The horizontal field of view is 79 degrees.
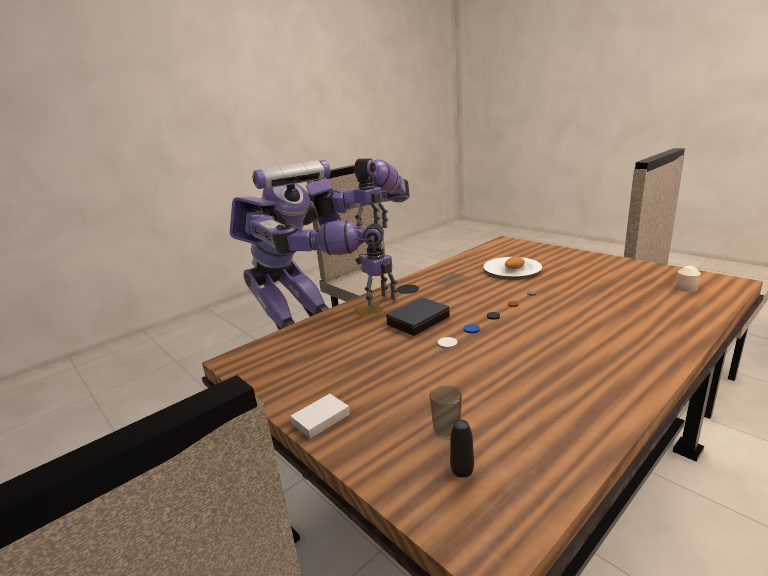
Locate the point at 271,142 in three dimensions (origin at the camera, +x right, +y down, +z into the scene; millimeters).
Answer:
(-944, -1221, 3911)

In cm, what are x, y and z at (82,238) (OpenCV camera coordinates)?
(-203.6, -33.4, 314.7)

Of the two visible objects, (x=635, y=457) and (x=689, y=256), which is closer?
(x=635, y=457)

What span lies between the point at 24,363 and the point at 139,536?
3.269m

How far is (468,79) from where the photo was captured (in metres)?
5.132

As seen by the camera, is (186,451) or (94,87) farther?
(94,87)

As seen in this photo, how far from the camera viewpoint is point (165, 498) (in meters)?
0.584

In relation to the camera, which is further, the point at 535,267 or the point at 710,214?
the point at 710,214

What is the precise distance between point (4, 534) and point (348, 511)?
611 mm

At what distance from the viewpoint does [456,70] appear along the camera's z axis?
5.208m

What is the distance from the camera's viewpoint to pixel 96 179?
3.125m

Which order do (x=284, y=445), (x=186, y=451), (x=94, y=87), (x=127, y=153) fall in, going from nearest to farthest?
(x=186, y=451) < (x=284, y=445) < (x=94, y=87) < (x=127, y=153)

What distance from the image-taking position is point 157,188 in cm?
339.3

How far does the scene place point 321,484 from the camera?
1.027 meters

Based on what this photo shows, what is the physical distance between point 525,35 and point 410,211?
6.710 feet

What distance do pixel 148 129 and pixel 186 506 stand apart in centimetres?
331.2

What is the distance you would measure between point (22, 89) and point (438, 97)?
12.222 ft

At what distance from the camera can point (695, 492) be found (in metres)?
1.779

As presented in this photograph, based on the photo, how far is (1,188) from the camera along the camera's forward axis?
2.805m

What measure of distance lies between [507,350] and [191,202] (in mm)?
2993

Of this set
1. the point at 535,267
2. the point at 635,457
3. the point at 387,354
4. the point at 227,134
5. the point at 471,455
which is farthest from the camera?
the point at 227,134

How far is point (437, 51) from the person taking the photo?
4.950 meters

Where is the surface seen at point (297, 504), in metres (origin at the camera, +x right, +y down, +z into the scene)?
(-0.350, 0.876, 1.885)
